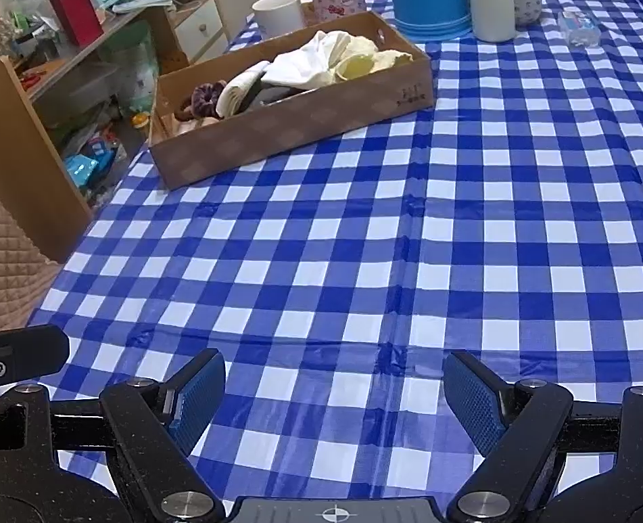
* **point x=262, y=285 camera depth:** 0.441 m
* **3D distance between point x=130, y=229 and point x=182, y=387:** 0.480 m
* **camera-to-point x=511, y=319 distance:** 0.361 m
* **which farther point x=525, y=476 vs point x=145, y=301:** point x=145, y=301
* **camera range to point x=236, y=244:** 0.486 m
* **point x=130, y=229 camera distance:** 0.542 m
